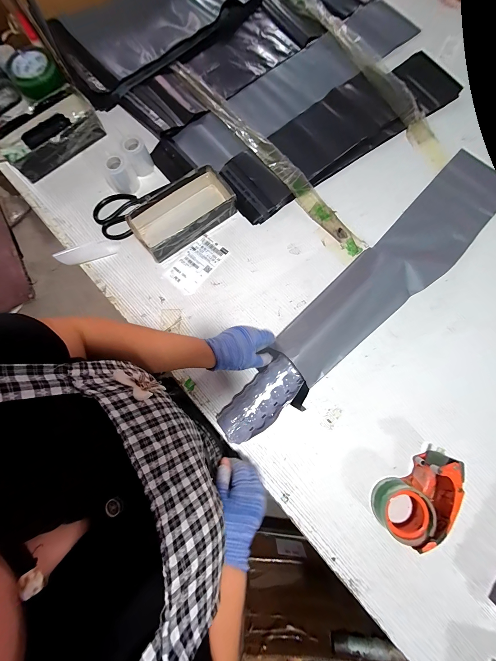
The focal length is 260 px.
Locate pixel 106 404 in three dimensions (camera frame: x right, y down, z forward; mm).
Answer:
(-127, 66, 234)

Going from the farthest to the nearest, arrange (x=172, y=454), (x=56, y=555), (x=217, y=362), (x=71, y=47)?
(x=71, y=47) > (x=217, y=362) > (x=172, y=454) > (x=56, y=555)

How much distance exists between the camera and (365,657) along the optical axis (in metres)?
0.494

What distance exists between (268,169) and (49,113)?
0.521 metres

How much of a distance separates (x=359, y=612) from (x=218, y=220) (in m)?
0.993

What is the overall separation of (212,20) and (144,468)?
1046mm

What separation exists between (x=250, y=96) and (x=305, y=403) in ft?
2.500

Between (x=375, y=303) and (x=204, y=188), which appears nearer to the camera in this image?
(x=375, y=303)

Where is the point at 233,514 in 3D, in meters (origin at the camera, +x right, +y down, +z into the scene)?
(-0.020, 0.261, 0.371)

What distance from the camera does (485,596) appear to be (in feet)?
1.395

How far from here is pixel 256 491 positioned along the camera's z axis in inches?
15.62

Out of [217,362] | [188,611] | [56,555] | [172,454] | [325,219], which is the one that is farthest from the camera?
[325,219]

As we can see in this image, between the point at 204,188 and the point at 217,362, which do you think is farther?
the point at 204,188

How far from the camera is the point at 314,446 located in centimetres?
48.8

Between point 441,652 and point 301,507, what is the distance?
29.0 cm

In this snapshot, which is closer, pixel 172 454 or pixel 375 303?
pixel 172 454

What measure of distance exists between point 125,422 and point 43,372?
3.11 inches

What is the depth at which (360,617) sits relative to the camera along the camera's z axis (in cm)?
62.9

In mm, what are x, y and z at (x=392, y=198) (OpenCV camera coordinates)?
(326, -298, 592)

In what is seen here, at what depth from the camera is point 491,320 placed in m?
0.522

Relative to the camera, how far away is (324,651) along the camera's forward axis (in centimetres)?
55.7

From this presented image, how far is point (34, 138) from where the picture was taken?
0.575m

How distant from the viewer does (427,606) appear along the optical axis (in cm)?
42.8
